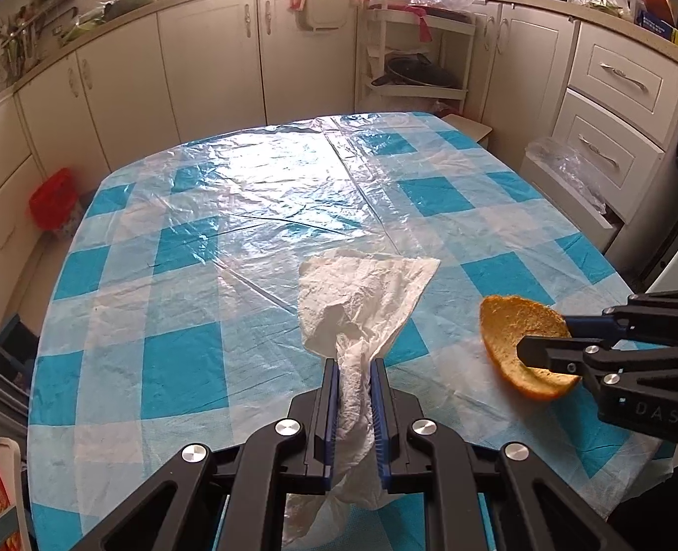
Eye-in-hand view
Is there a white open drawer in this image?
Answer: yep
How far off is the spot at [565, 461] from whoever took this picture (cm)? Round it. Number only.
Answer: 11
Okay, the crust versus the spot at [204, 290]: which one's closer to the camera?
Answer: crust
What distance is the blue-and-white checked table located at [204, 267] from the camera at (cm)? Round it. Number only.
Answer: 21
Where along the depth axis is the crumpled white tissue, counting from the camera (cm)? Round it. Number only.
Answer: 13
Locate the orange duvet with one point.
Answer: orange duvet not found
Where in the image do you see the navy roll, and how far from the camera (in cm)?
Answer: no navy roll visible
